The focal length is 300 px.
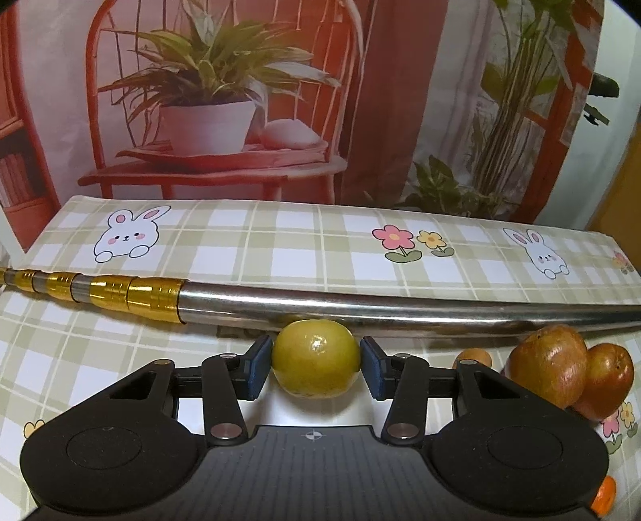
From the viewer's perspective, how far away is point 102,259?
20.7 centimetres

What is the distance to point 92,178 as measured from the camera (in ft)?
1.21

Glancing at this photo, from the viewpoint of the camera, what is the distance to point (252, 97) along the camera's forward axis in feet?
1.14

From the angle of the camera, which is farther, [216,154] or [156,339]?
[216,154]

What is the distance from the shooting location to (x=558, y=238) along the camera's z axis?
0.31 metres

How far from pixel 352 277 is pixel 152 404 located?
6.96 inches

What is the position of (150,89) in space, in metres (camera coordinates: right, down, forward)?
(-0.224, -0.230, 0.304)

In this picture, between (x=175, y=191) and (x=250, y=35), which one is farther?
(x=175, y=191)

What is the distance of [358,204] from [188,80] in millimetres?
330

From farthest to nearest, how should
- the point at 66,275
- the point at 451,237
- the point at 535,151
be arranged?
the point at 535,151 > the point at 451,237 > the point at 66,275

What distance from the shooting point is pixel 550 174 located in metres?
0.47

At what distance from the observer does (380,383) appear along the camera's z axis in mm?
98

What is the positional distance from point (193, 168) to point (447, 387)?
1.420 feet

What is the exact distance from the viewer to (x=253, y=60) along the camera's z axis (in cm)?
31.0

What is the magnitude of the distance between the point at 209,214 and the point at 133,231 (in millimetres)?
75

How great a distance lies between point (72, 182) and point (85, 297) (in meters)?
0.35

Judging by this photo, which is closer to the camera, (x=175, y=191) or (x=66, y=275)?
(x=66, y=275)

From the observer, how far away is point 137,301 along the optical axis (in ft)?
0.54

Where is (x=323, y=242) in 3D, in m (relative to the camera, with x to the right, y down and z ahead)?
(0.002, -0.015, 0.250)

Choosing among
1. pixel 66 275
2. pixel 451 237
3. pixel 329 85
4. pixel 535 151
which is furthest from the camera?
pixel 535 151

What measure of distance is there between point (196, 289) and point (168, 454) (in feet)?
0.44

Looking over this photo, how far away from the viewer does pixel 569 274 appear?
0.848 ft

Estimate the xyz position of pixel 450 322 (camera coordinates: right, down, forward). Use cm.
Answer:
(8.2, 3.9, 17.5)
